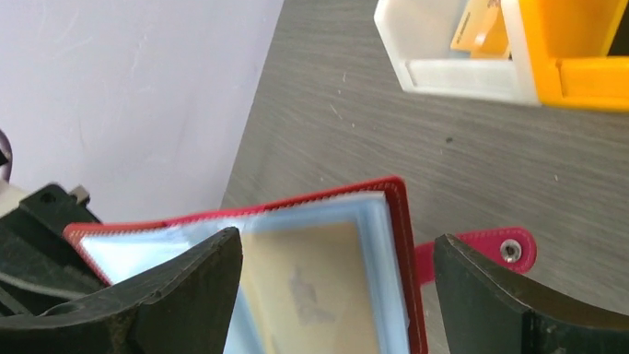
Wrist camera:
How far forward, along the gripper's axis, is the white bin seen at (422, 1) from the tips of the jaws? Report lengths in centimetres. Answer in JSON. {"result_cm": 22.4}
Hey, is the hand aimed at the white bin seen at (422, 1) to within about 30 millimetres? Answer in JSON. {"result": false}
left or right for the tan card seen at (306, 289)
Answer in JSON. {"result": "left"}
